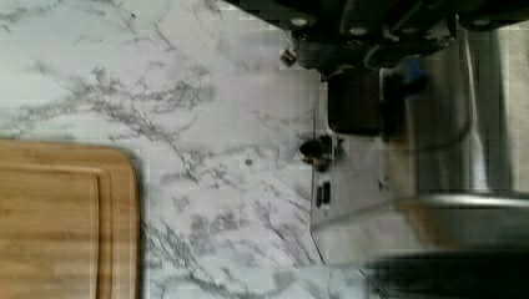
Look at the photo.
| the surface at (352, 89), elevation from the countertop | 15.4 centimeters |
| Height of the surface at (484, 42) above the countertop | 19.0 centimeters |
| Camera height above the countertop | 31.6 centimeters |
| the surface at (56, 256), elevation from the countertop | 1.9 centimeters |
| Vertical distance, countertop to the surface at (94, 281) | 1.9 centimeters |
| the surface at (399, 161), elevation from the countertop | 15.5 centimeters |
